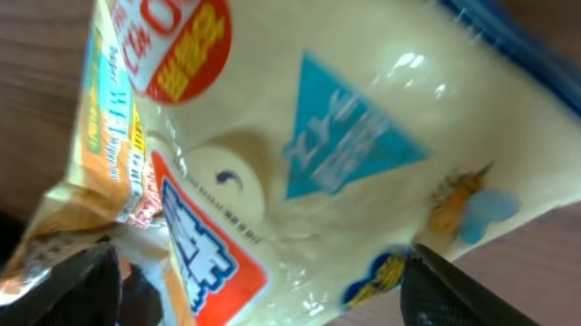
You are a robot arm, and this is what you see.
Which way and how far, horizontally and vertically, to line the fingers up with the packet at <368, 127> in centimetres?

Needs 2.3 cm right and 3.0 cm up to point at the packet at <368, 127>.

